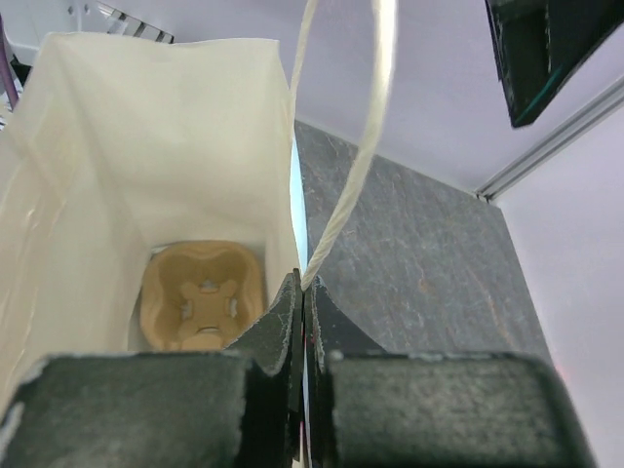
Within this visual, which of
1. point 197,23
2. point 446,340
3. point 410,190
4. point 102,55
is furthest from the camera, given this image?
point 410,190

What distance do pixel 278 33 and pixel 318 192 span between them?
0.884ft

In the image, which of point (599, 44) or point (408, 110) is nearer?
point (599, 44)

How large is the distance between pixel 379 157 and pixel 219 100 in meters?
0.541

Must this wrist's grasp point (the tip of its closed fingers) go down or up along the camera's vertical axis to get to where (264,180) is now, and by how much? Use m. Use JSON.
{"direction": "up", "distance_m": 0.059}

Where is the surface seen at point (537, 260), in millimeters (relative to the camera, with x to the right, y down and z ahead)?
(439, 50, 730)

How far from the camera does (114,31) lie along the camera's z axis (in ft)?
1.862

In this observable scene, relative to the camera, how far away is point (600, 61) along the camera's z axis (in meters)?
0.633

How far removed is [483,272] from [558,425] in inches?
27.82

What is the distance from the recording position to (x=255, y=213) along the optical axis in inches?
12.02

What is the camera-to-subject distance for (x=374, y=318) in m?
0.510

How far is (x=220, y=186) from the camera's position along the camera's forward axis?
0.274 meters

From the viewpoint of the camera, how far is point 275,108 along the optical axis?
221 mm

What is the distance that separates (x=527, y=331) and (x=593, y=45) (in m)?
0.556

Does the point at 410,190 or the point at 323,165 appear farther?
the point at 410,190

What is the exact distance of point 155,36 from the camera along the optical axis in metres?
0.605

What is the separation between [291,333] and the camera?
0.092 meters

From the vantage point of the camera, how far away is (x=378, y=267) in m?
0.564

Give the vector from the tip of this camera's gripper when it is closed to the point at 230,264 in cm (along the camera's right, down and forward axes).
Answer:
(-6.7, 0.5, 18.0)

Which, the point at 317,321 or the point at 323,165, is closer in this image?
the point at 317,321

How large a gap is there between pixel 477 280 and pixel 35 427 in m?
0.700

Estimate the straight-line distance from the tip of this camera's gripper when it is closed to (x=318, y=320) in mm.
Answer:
50

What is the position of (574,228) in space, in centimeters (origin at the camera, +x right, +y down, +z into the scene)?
(47.8, -1.2, 68.2)

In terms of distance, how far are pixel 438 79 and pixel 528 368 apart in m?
0.727

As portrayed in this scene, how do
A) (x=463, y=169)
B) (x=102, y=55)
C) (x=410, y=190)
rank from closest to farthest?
(x=102, y=55), (x=410, y=190), (x=463, y=169)

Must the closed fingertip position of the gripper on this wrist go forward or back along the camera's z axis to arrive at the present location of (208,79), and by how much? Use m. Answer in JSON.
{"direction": "forward", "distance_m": 0.056}

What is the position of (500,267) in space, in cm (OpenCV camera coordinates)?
(35.6, 6.1, 71.0)
